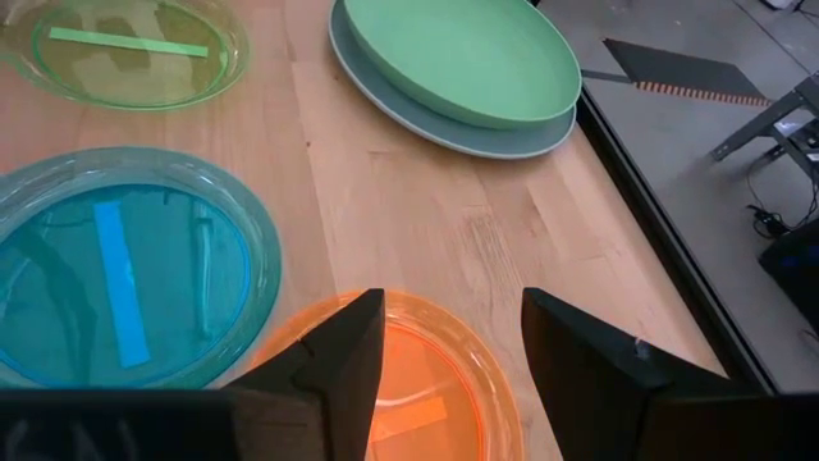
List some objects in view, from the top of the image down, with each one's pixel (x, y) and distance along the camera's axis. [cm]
green bowl: [117, 54], 29.7 cm
green bowl: [500, 64], 43.8 cm
gray plate: [454, 135], 34.5 cm
blue transparent plate: [120, 266], 22.3 cm
orange plate: [443, 395], 24.6 cm

